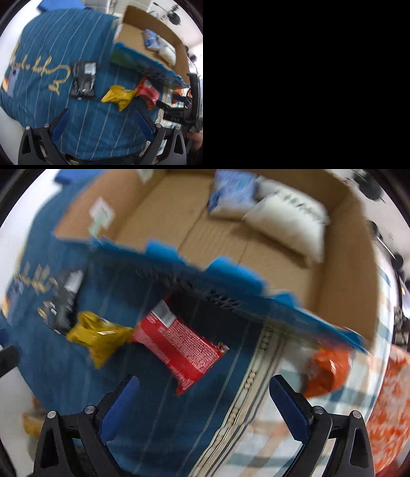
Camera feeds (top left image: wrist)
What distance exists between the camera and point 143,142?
0.23 m

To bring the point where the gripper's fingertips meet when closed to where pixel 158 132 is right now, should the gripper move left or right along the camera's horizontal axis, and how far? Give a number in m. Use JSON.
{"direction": "right", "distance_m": 0.056}

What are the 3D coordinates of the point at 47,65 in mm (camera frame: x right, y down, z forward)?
(-203, -78, 230)

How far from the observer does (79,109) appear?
0.23m

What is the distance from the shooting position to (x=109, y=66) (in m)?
0.25

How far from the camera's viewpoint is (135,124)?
0.787 ft

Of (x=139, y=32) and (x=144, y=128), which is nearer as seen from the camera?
(x=144, y=128)

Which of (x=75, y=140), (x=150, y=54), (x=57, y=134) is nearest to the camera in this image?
(x=57, y=134)

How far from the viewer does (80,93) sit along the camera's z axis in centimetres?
22.4

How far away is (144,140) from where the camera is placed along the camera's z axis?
23.2 centimetres

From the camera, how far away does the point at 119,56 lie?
17.4 cm

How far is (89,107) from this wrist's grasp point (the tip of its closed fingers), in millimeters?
114

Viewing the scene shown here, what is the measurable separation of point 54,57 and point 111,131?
33.1 cm

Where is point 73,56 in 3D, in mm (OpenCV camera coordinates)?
(-98, -101, 243)

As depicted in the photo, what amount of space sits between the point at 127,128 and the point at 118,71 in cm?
20.5

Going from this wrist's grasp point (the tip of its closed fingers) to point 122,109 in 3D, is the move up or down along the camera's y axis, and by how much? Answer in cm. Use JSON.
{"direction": "down", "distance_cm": 3.5}

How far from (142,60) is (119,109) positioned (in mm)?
153

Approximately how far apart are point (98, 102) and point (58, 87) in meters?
0.14

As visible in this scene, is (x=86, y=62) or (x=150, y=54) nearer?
(x=86, y=62)

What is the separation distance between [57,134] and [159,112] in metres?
0.35

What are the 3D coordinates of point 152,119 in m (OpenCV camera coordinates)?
(0.203, 0.135, 0.246)

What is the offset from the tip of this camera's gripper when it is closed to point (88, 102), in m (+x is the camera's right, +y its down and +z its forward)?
(-0.042, 0.014, 0.104)

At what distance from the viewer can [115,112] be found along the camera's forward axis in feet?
0.78

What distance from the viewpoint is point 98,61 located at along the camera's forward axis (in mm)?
250

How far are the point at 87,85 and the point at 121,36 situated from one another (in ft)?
0.78

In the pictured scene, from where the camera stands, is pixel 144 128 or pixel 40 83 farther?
pixel 40 83

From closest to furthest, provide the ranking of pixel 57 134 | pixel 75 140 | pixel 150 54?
1. pixel 57 134
2. pixel 75 140
3. pixel 150 54
